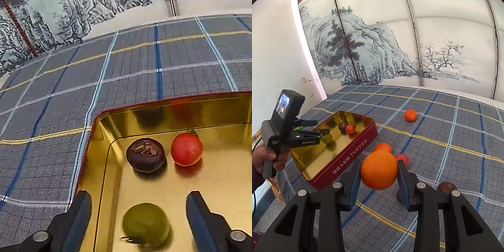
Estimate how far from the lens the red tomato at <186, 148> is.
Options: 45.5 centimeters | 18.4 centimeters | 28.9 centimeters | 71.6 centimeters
18.4 centimeters

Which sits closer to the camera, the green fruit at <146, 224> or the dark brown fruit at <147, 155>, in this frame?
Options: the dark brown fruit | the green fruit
the green fruit

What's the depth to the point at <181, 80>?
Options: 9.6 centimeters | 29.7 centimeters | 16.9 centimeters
29.7 centimeters

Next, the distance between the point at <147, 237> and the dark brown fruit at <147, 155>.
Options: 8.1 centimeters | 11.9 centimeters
8.1 centimeters

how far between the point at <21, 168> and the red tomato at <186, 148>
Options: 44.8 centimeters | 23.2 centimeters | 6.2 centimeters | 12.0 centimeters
23.2 centimeters

